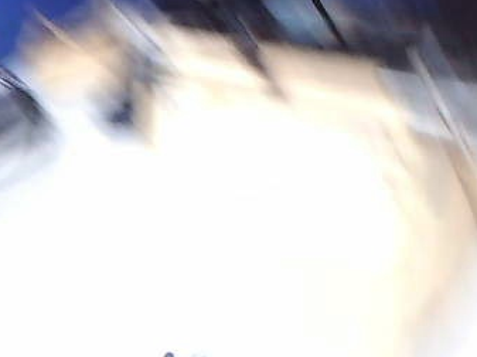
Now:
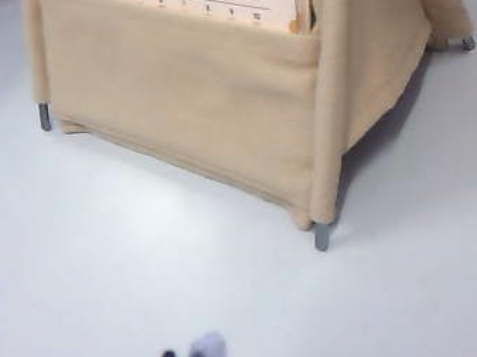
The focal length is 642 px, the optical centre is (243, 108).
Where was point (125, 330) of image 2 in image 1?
out of view
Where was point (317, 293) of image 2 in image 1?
out of view
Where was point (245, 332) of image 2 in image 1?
out of view
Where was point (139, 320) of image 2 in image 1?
out of view
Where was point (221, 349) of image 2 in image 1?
out of view
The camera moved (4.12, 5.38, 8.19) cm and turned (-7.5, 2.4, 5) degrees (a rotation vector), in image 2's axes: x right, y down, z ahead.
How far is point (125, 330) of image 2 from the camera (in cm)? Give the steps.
In image 1: out of view, so can't triangulate
Depth ~ 24.6 cm
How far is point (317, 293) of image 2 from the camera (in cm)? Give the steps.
In image 1: out of view, so can't triangulate
Depth ~ 23.3 cm
